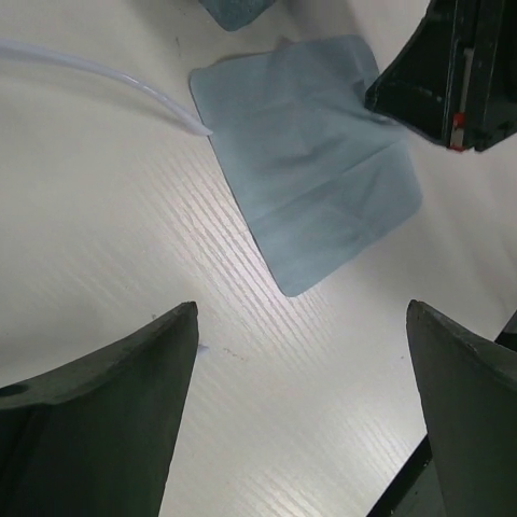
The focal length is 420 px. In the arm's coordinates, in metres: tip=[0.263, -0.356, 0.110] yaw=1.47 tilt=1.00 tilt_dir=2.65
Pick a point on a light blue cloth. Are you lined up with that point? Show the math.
Light blue cloth: at (319, 171)
Spot straight below the gripper: (211, 292)
Offset right in the picture ≈ 0.068 m
Offset up in the picture ≈ 0.073 m
Picture right, in the arm's axes = (cos(yaw), sin(yaw)) = (cos(1.47), sin(1.47)) = (0.101, 0.995)
Picture up, in the arm's axes = (-sin(yaw), cos(yaw)) = (-0.995, 0.101)
Move = offset right · picture right + offset up · picture up = 0.068 · (0.101, 0.995) + 0.073 · (-0.995, 0.101) = (-0.066, 0.075) m
New position = tip + move = (0.263, -0.356) + (-0.066, 0.075) = (0.197, -0.281) m
Length of the move = √((-0.066)² + 0.075²) = 0.100 m
Lined up (within 0.02 m)? 0.100 ≥ 0.02, so no
